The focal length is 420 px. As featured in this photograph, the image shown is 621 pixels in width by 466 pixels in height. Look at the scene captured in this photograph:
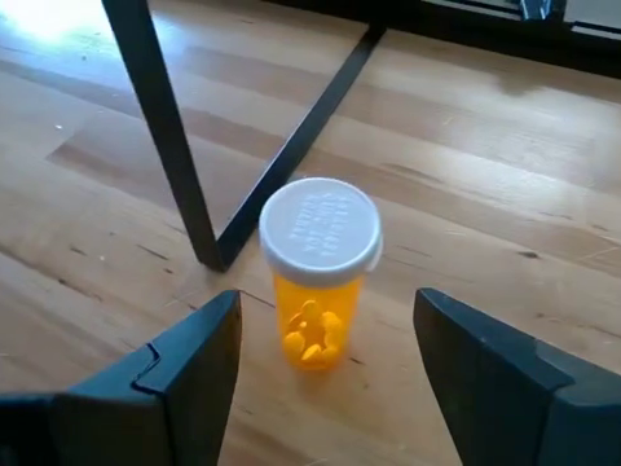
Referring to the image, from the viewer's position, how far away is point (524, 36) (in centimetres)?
24.9

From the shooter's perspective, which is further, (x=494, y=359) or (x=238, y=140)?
(x=238, y=140)

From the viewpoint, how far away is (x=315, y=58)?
0.246 m

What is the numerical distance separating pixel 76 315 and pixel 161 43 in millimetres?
185

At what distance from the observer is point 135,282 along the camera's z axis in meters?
0.150

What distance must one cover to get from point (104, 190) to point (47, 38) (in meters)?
0.152

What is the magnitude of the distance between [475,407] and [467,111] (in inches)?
6.90

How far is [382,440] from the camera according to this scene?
12.1 centimetres

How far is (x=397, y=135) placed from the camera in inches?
8.07

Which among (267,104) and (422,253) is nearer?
(422,253)

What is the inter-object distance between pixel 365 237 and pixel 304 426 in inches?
2.63

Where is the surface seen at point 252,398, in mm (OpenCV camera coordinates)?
(-18, 50, 127)

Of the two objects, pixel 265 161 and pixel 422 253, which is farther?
pixel 265 161

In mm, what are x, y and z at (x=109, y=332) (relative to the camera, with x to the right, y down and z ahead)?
(-68, 33, 138)

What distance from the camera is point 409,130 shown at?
0.682 ft

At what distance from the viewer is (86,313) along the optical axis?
0.466 feet

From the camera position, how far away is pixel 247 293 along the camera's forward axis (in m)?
0.149

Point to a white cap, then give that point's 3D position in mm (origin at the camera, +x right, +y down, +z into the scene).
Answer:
[318, 280], at (2, 10, 85)
